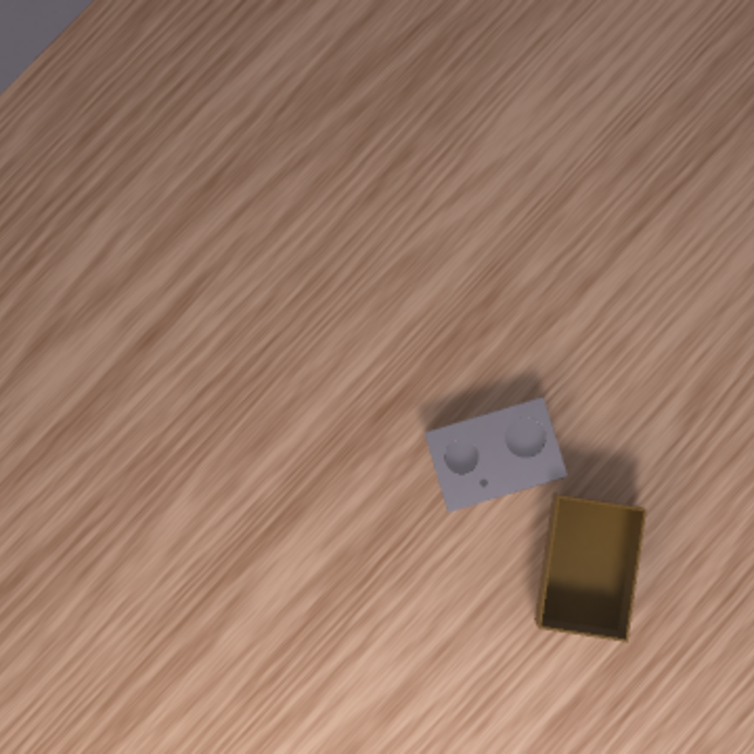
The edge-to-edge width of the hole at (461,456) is 23 mm.
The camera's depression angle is 84 degrees.
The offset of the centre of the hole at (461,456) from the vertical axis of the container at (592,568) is 111 mm.
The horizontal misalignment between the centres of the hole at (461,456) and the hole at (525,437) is 44 mm.
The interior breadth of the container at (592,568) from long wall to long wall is 55 mm.
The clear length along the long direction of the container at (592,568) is 83 mm.
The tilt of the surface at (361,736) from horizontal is 0 degrees.
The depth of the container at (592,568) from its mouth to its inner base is 34 mm.
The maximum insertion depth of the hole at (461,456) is 9 mm.
